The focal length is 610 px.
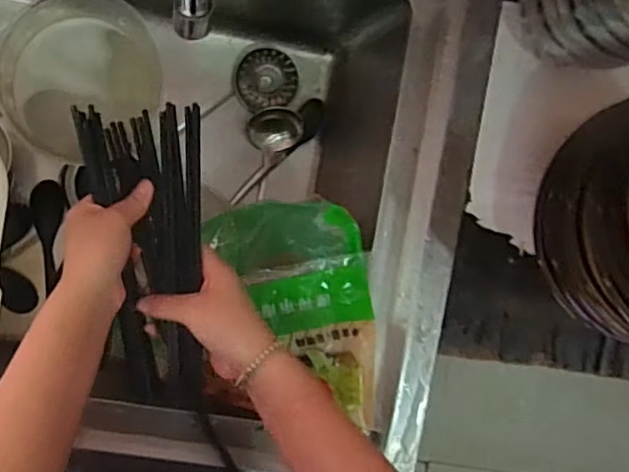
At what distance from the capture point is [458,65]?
1.956ft

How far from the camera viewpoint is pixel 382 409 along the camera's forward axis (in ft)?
1.917

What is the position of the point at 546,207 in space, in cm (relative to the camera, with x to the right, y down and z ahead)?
(17.3, -2.2, 55.0)

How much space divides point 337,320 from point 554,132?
262 millimetres

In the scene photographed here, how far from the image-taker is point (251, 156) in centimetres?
73.9

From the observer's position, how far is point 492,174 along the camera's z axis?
0.609 m

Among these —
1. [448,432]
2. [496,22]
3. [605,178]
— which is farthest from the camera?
[448,432]

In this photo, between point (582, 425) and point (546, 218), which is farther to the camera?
point (582, 425)

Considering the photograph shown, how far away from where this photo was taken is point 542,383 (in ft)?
4.822

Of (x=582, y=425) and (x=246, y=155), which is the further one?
(x=582, y=425)

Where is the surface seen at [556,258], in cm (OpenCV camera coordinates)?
(18.0, 1.9, 54.9)

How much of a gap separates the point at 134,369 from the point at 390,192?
10.97 inches

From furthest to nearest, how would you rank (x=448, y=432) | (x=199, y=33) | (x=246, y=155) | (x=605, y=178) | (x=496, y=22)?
(x=448, y=432) > (x=246, y=155) > (x=496, y=22) > (x=605, y=178) > (x=199, y=33)

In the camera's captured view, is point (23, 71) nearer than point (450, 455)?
Yes

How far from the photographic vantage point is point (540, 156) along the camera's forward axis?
624 mm

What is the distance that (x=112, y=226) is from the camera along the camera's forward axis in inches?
17.30

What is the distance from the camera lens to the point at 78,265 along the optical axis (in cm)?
40.9

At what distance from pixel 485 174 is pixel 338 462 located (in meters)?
0.307

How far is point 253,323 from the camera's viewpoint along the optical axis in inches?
18.02

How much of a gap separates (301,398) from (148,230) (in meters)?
0.183

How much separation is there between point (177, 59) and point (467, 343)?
42.9 cm

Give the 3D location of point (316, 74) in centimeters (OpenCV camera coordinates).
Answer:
(-0.4, -18.8, 74.6)

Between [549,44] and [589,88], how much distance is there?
0.086 m
